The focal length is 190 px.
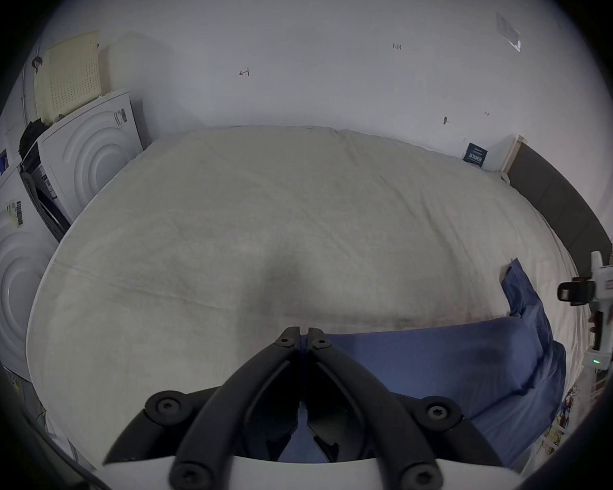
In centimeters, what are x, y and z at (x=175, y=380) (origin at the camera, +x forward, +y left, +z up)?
(15.1, 15.0, -15.6)

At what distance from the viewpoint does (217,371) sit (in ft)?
0.553

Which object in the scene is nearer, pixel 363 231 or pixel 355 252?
pixel 355 252

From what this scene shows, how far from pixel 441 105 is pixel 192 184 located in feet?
3.569

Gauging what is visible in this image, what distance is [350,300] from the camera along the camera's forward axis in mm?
237

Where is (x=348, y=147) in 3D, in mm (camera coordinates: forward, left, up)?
(579, -140, 323)

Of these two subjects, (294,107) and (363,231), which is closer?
(363,231)

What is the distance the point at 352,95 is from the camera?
664 millimetres

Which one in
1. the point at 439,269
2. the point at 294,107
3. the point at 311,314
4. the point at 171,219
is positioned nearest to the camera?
the point at 311,314

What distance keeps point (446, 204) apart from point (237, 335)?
1.768ft

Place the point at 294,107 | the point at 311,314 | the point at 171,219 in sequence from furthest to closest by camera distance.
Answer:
the point at 294,107, the point at 171,219, the point at 311,314

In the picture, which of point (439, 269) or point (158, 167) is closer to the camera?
point (439, 269)

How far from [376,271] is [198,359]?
260mm

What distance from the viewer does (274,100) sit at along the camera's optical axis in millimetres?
696

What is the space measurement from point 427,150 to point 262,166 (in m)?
0.786

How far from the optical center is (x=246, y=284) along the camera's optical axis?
24.2 cm

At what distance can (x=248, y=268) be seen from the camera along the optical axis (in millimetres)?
257

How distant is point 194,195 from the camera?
0.357m

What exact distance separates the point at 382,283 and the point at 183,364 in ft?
0.911

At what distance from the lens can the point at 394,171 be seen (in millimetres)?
492

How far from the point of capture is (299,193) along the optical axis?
374mm

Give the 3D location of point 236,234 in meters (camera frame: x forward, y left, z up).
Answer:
(0.294, 0.112, 0.016)

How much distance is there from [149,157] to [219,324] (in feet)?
2.294
